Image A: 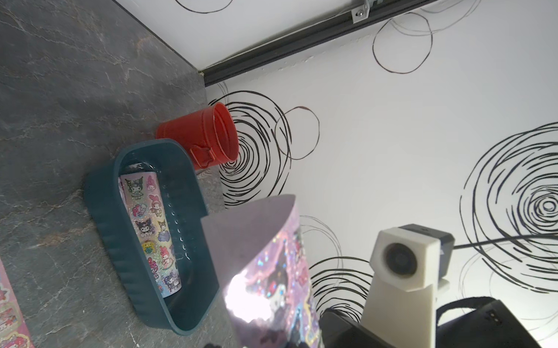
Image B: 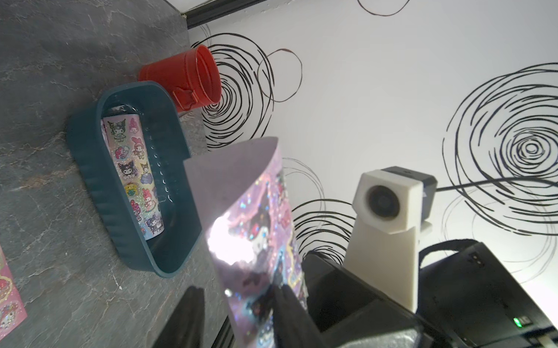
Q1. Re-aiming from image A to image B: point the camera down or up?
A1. down

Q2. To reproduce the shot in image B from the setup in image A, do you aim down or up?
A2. down

